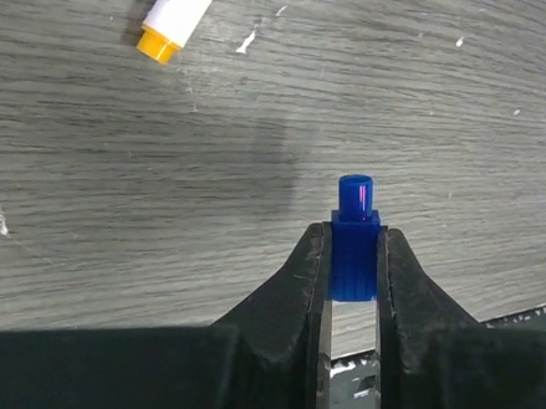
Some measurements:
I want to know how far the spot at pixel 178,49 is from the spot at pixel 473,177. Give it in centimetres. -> 13.4 centimetres
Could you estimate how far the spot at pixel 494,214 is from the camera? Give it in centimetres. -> 22.6 centimetres
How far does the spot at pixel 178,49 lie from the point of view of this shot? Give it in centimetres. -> 12.4 centimetres
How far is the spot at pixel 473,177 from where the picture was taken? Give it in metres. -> 0.207 metres
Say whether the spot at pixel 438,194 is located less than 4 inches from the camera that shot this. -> no
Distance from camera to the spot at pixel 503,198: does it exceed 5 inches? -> yes
